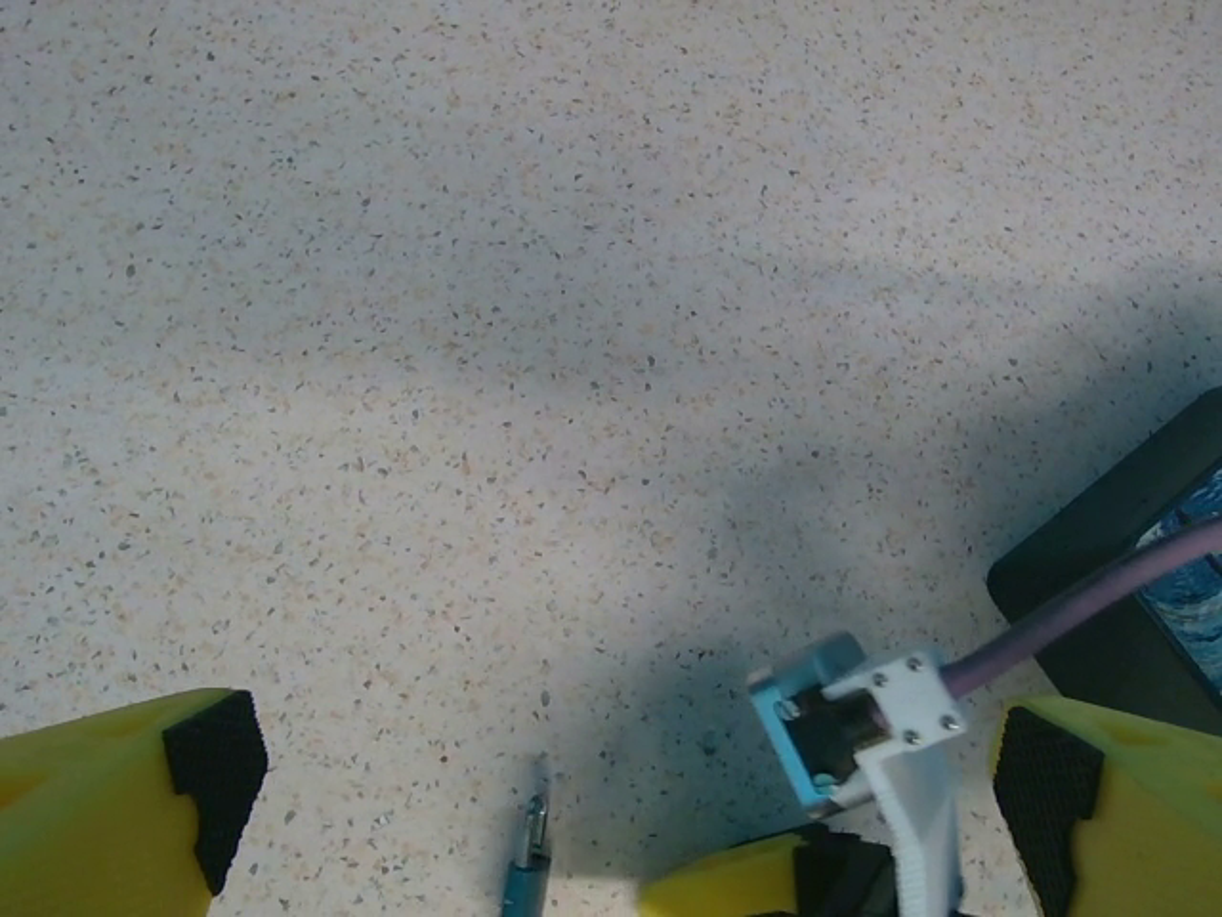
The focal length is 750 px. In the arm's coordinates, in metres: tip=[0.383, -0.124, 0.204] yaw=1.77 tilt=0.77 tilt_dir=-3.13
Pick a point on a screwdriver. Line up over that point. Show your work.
Screwdriver: pixel (520, 870)
Where the gripper would land: (530, 689)
Error right in the image ~ -0.002 m
Error up in the image ~ -0.061 m
Image right, in the arm's axes = (cos(yaw), sin(yaw)) = (cos(1.77), sin(1.77)) = (-0.198, 0.980)
Image up, in the arm's axes = (-sin(yaw), cos(yaw)) = (-0.980, -0.198)
Move = error right * image right + error up * image up = -0.002 * (-0.198, 0.980) + (-0.061) * (-0.980, -0.198) = (0.060, 0.010) m
New position = tip + move = (0.383, -0.124) + (0.060, 0.010) = (0.443, -0.114) m
Distance to move = sqrt(0.060**2 + 0.010**2) = 0.061 m
Lined up to begin with (within 0.02 m)? 0.061 >= 0.02, so no
